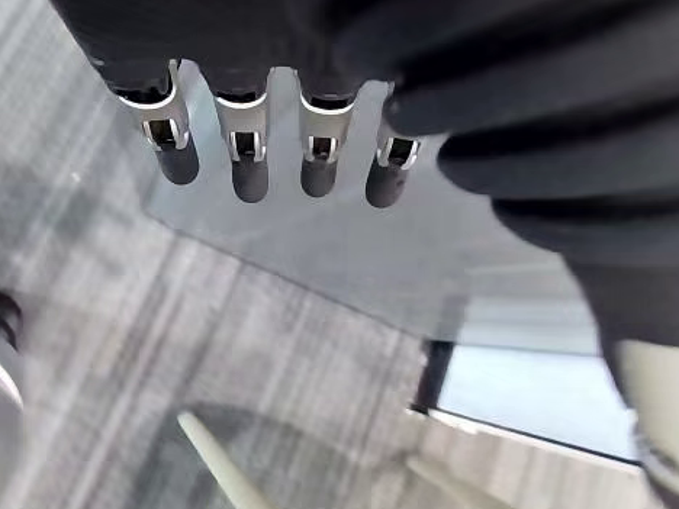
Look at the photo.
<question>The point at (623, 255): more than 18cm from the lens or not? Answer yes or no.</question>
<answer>No.</answer>
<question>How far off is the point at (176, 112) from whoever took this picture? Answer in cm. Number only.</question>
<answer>13</answer>
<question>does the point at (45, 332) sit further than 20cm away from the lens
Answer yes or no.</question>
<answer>Yes.</answer>
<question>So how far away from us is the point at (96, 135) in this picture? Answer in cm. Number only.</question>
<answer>56</answer>
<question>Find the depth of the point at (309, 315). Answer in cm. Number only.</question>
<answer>70</answer>
